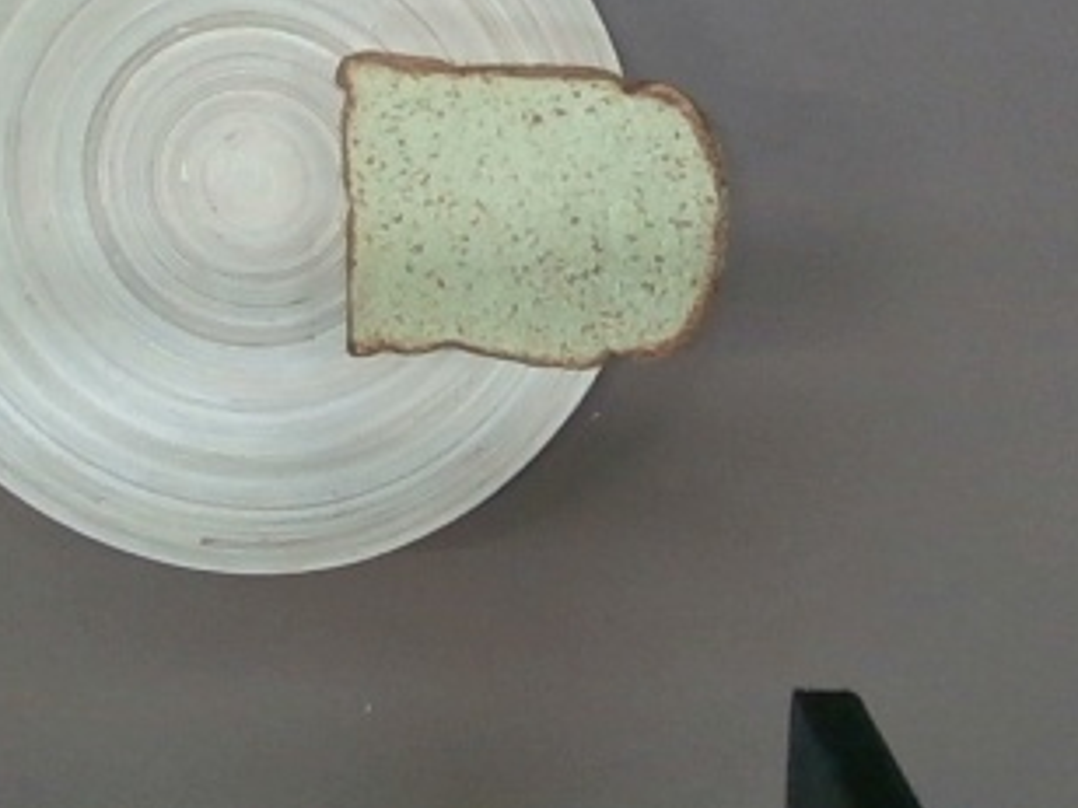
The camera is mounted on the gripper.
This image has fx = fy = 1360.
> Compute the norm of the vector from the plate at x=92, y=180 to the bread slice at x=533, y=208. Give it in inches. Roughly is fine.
around 7 inches
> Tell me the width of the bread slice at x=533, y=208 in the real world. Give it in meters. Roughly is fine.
around 0.14 meters
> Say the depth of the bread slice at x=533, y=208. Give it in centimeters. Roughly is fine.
around 49 centimeters
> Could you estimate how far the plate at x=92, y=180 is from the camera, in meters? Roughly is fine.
around 0.53 meters
